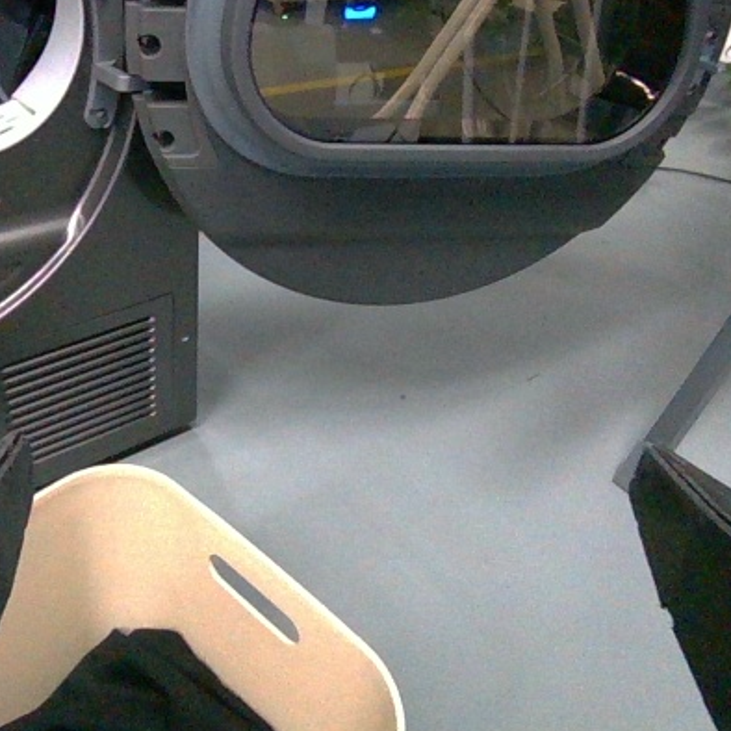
the vent grille how wide
Give it in metres. Roughly is fine.
=> ~0.15 m
Which is further off, the vent grille or the black garment?
=> The vent grille
